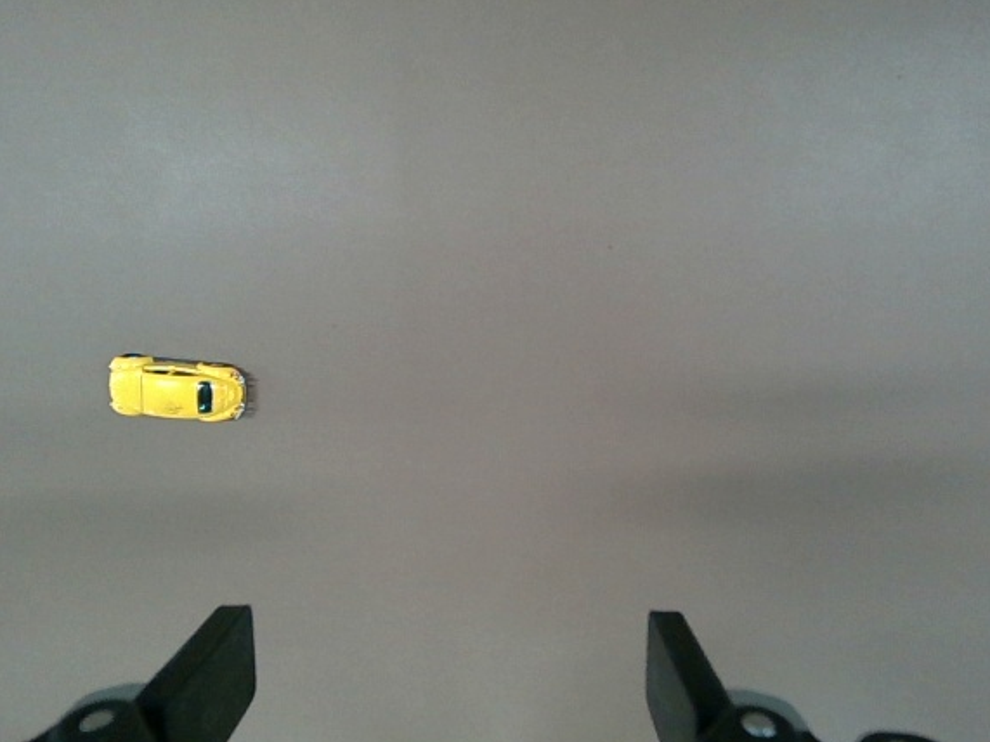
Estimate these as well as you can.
<question>What would it take, sideways and vertically, for the arm to point at the yellow beetle car (millimetres)? A rough figure will do.</question>
<answer>Left by 244 mm, up by 13 mm.</answer>
<question>Determine if the end effector, advanced 500 mm along its pointing direction, would still be short of the yellow beetle car. (Y/N)</question>
<answer>N.</answer>
